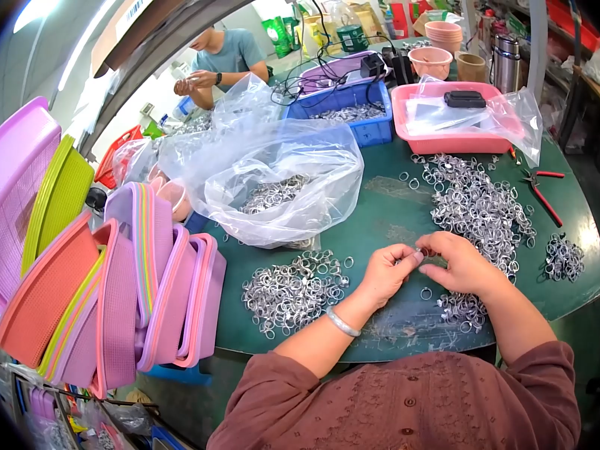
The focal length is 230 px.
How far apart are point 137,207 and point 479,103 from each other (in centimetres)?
73.9

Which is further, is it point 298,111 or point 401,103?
point 298,111

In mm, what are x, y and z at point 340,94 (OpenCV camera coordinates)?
(116, -375, 581)

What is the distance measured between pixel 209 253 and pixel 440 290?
444 millimetres

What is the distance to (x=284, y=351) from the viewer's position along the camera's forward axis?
12.24 inches

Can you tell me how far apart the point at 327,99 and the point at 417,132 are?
11.98 inches

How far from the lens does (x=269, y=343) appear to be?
40.1 cm

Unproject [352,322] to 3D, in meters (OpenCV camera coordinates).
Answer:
(0.076, 0.141, 0.306)

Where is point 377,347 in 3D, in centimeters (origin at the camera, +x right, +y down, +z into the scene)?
(12.6, 20.0, 32.2)

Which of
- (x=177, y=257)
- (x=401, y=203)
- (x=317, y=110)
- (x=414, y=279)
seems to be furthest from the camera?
(x=317, y=110)

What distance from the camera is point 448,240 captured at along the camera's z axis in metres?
0.26

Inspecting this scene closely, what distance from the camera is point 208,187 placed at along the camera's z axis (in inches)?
16.46

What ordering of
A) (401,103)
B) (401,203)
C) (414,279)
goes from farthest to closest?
(401,103) → (401,203) → (414,279)

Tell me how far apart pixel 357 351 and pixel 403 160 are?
0.40 meters

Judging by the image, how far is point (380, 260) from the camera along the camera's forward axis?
314 mm

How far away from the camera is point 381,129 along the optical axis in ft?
1.54

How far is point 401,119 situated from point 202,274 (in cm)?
54.3

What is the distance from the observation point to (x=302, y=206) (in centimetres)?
32.6

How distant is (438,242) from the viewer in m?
0.27

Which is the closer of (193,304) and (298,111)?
(193,304)

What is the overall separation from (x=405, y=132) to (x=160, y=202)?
50.9cm

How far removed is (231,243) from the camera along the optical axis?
0.57 m
